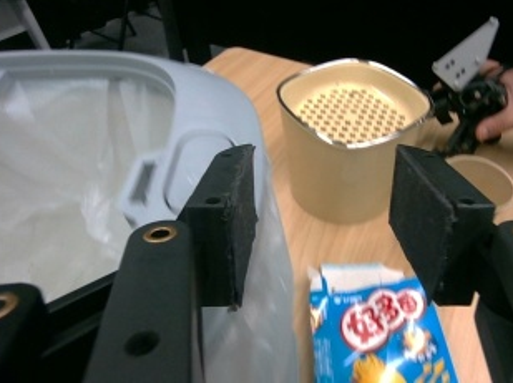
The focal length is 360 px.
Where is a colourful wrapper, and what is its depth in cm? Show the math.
Position in the image: (379, 345)
Endpoints: (311, 323), (439, 323)
Span in the image = 439 - 311 = 128 px
Physical span: about 10.8 cm
Depth = focal length * physical span / span in the image = 360 * 10.8 / 128 = 30.4 cm
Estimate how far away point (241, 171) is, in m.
0.09
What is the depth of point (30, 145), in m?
0.20
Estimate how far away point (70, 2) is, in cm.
206.4
